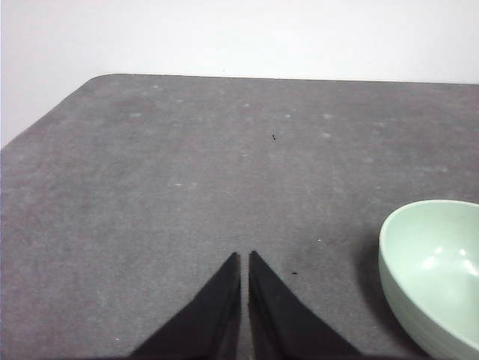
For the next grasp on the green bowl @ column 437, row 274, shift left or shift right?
Right
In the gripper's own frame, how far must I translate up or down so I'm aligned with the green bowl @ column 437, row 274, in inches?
Down by 3.8 inches
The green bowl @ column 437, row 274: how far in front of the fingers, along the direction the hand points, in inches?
5.0 inches
